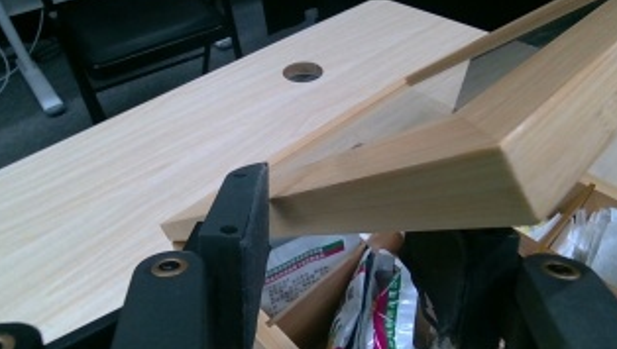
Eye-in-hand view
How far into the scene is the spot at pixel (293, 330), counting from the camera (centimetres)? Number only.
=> 22.6
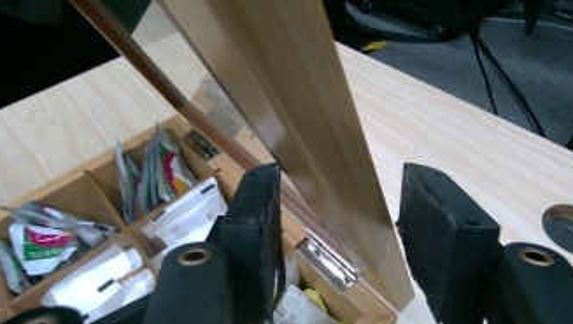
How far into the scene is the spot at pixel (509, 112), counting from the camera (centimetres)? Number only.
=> 128.5
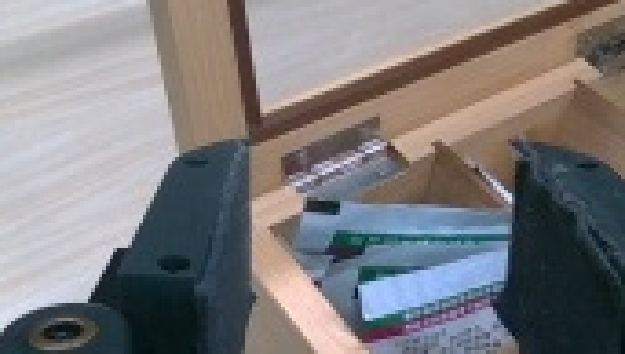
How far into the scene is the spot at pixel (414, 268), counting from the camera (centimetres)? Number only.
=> 22.3
